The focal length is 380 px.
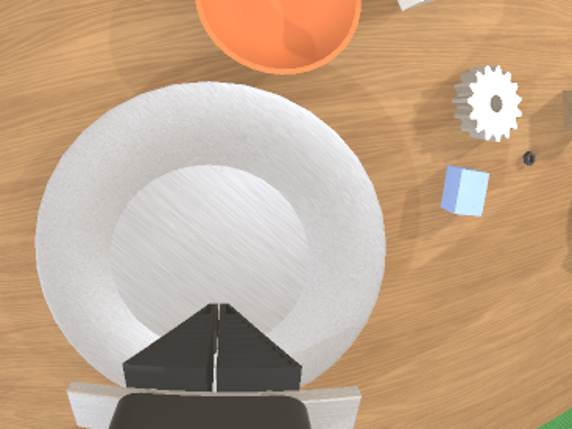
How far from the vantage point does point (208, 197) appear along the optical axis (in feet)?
0.730

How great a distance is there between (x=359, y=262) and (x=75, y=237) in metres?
0.179

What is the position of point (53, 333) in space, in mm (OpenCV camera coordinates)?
(-167, 89, 232)

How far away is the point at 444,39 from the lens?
226 mm

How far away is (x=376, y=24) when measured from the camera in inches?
8.52

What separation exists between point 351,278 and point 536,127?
0.635ft

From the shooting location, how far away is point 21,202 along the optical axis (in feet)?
0.675

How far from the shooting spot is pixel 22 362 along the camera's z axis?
235mm

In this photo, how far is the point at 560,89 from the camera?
0.826ft

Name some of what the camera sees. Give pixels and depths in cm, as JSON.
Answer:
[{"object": "gear", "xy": [479, 103], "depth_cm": 22.2}, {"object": "plate", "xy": [209, 226], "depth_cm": 22.7}, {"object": "block", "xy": [465, 191], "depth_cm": 23.5}]

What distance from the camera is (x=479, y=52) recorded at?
23.2 centimetres

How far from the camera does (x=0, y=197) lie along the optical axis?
7.96 inches

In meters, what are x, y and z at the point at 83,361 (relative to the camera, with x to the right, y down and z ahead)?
(-0.148, 0.112, 0.242)
